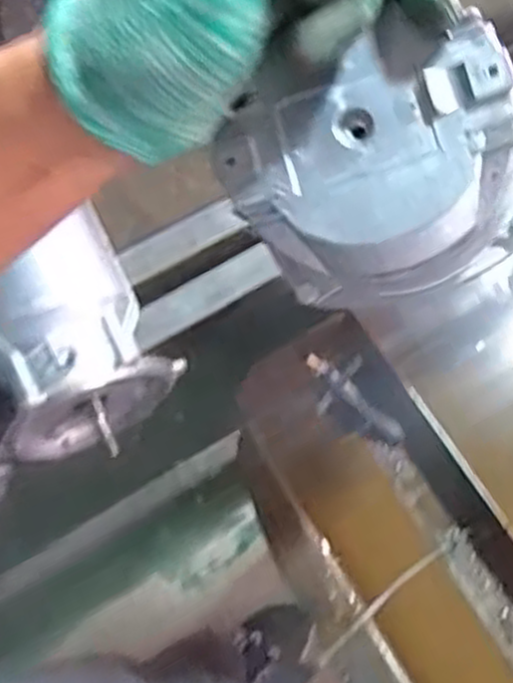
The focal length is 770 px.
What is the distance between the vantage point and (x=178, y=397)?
1532 millimetres

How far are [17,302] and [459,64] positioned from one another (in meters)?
0.405

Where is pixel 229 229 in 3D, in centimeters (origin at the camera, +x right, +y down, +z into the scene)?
(-2.4, -10.7, 72.6)

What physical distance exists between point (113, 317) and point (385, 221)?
1.201 feet

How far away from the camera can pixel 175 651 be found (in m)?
0.924

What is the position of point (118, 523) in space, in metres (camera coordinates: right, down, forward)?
(-0.211, 0.279, 1.329)

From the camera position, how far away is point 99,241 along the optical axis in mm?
639

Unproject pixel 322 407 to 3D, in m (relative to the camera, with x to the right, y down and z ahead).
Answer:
(0.055, 0.051, 0.640)

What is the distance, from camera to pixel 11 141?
287mm

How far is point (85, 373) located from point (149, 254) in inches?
7.51

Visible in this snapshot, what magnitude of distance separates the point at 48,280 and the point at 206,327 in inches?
6.23

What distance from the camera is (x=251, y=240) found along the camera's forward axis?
714 millimetres

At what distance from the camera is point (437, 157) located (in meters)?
0.277

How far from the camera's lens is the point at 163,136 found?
0.281m

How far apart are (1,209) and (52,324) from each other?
27.9 centimetres

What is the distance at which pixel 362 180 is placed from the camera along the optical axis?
0.947ft

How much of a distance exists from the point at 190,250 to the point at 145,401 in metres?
0.147

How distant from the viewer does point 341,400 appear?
0.634m
